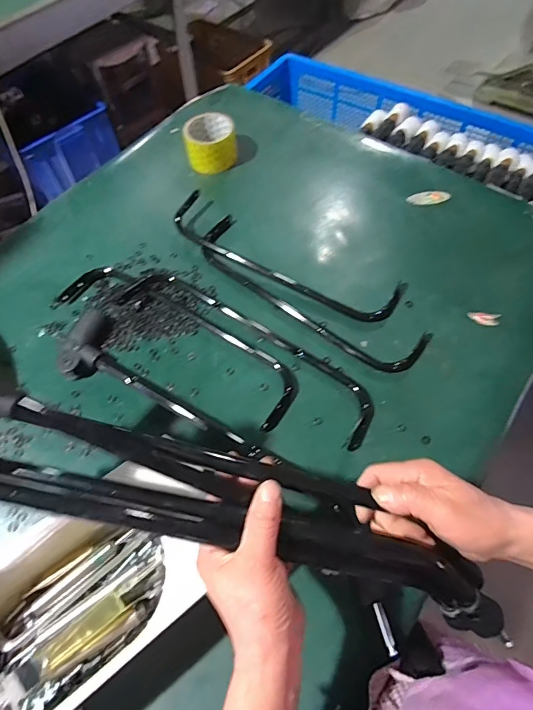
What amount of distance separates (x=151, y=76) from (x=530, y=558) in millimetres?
1883

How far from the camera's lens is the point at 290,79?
137.0 centimetres

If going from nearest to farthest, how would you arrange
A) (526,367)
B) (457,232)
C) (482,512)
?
1. (482,512)
2. (526,367)
3. (457,232)

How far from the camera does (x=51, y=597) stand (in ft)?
1.41

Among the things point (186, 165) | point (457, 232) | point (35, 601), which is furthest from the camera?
point (186, 165)

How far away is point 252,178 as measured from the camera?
2.428 ft

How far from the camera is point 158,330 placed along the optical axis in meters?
0.59

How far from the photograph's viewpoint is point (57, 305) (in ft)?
2.02

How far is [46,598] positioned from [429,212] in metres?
0.71

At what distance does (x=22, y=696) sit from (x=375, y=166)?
813 mm

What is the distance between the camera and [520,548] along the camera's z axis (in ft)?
1.07

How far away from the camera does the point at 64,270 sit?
0.65 metres

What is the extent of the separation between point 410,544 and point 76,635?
1.011ft

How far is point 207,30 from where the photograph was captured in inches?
72.41

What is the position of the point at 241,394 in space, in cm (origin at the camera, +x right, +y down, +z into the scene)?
(-3.2, 4.9, 54.6)

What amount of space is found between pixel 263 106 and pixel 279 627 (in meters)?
0.81

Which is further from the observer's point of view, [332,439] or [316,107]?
[316,107]

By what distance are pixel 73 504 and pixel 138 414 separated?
215mm

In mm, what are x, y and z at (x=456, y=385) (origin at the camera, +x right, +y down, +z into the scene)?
(237, 37, 539)

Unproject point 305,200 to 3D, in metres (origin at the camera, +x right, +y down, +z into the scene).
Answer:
(0.067, -0.268, 0.735)

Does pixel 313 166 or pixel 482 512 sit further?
pixel 313 166

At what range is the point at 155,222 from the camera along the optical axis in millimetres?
682

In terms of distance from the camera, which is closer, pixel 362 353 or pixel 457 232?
pixel 362 353
